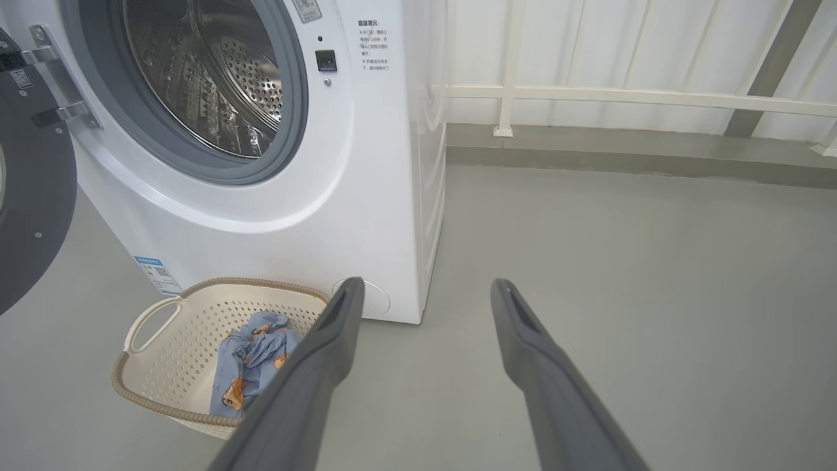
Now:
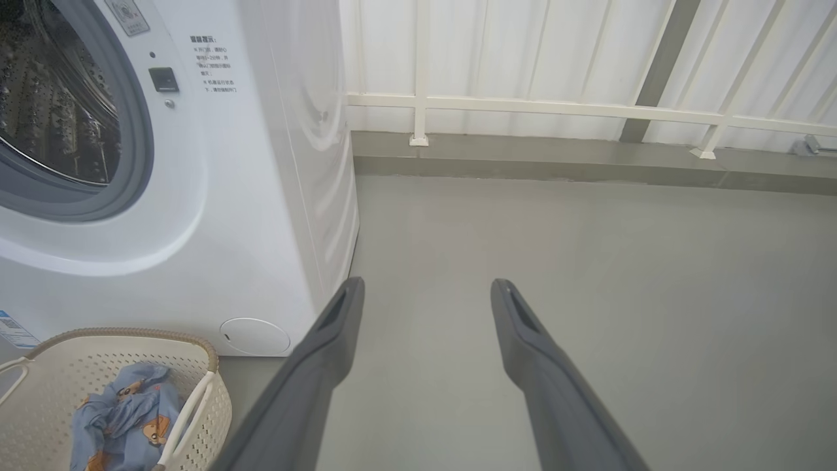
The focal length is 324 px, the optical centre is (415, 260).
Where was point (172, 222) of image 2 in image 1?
[310, 188]
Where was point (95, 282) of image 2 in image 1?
[238, 239]
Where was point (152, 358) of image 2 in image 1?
[275, 308]
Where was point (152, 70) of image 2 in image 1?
[317, 53]
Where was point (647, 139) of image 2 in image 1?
[758, 133]
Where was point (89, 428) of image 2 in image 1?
[234, 355]
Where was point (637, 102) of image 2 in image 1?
[749, 92]
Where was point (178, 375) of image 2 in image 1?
[296, 324]
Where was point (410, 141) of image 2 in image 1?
[495, 132]
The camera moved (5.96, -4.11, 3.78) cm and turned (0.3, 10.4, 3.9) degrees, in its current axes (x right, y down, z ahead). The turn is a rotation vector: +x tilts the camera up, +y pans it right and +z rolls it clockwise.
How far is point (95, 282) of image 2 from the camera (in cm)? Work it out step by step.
Match in image 1: (238, 239)
Lens distortion: too large to triangulate
Estimated depth ≈ 44.2 cm
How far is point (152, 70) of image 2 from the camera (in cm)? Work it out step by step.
Match in image 1: (317, 53)
Lens distortion: too large to triangulate
Estimated depth ≈ 29.3 cm
